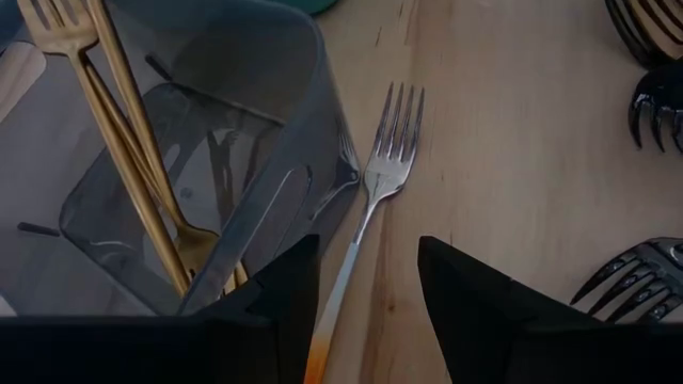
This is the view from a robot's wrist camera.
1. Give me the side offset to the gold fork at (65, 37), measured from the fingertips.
Left by 14.3 cm.
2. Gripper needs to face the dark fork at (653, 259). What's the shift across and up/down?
Right by 10.3 cm / down by 1.0 cm.
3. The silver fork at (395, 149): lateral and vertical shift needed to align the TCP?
Right by 1.5 cm / up by 1.8 cm.
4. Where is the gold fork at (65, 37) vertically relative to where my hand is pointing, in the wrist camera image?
Up by 7.0 cm.
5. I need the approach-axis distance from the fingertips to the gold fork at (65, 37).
8.1 cm.
